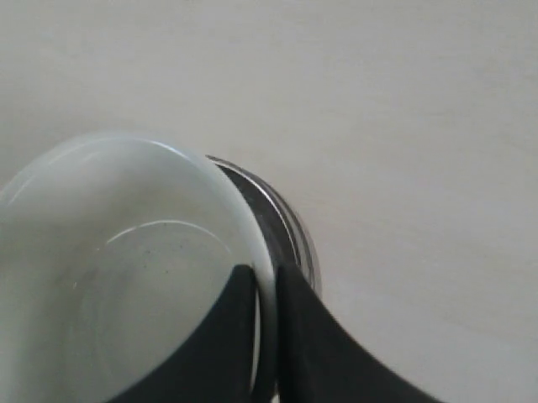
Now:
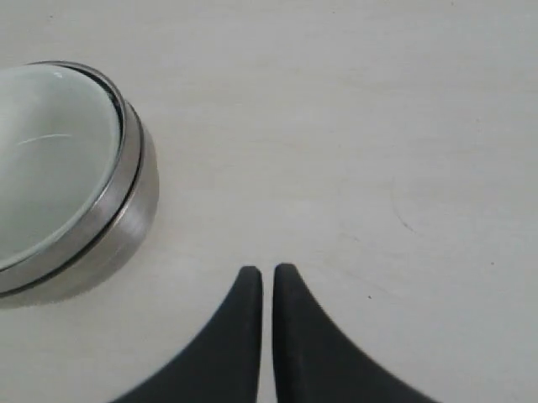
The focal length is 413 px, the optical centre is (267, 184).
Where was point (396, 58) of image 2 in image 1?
out of view
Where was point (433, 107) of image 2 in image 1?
out of view
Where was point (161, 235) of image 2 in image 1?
hidden
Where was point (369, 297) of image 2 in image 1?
out of view
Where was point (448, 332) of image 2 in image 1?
out of view
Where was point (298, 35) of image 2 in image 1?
[509, 66]
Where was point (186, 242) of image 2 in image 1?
hidden
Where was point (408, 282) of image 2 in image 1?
out of view
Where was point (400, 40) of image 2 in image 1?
out of view
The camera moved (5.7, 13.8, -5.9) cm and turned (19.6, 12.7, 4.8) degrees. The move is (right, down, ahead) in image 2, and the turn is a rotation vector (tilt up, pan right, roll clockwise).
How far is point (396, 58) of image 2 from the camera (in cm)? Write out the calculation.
Match in image 1: out of view, so can't triangulate
Estimated depth ≈ 31.5 cm
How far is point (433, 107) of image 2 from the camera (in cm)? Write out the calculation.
Match in image 1: out of view, so can't triangulate
Estimated depth ≈ 28.6 cm
